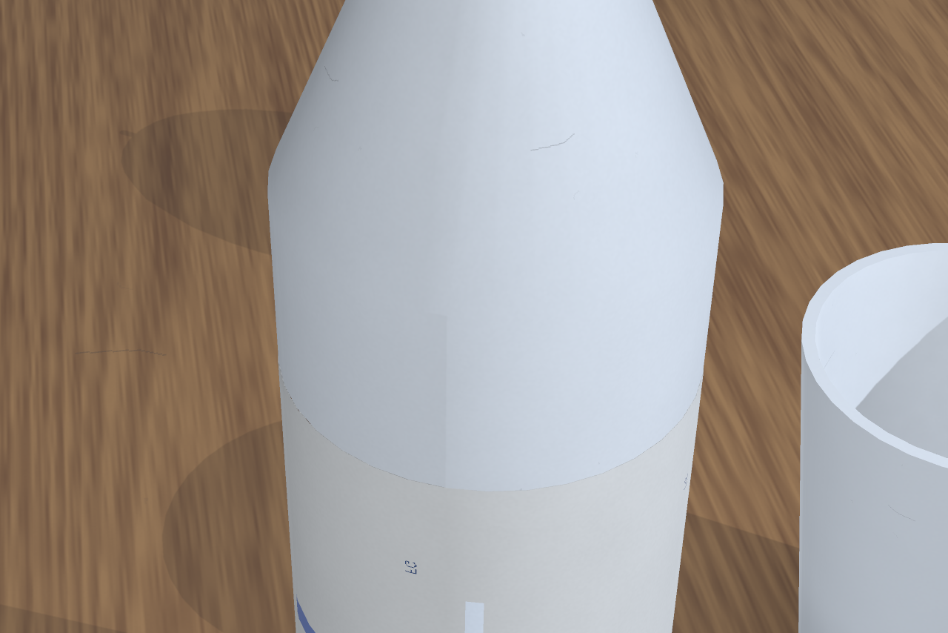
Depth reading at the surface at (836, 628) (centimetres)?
43.4 cm
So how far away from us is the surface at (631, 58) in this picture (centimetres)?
27.9 cm
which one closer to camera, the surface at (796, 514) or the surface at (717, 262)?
The surface at (796, 514)
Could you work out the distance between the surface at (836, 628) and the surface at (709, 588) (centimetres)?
6.1 cm
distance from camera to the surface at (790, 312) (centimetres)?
58.2 cm
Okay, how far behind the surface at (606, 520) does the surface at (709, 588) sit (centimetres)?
17.6 cm
